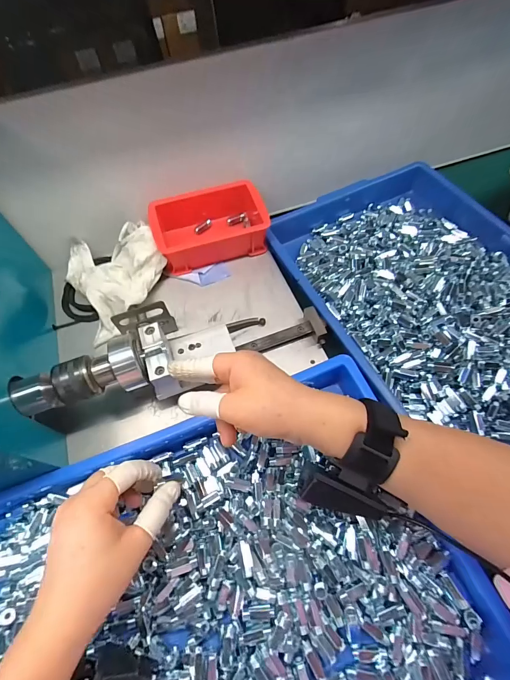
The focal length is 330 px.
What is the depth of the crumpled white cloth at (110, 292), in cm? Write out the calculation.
Edges: (77, 240), (117, 335)
Actual span ≈ 13.7 cm
Span in pixels = √((117 - 77)² + (335 - 240)²) = 103 px
Distance from the camera = focal length × actual span / span in pixels = 330 × 13.7 / 103 = 43.9 cm
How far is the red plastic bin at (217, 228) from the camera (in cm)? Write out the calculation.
Edges: (154, 240), (268, 211)
Actual span ≈ 16.5 cm
Span in pixels = √((268 - 154)² + (240 - 211)²) = 118 px
Distance from the camera = focal length × actual span / span in pixels = 330 × 16.5 / 118 = 46.1 cm
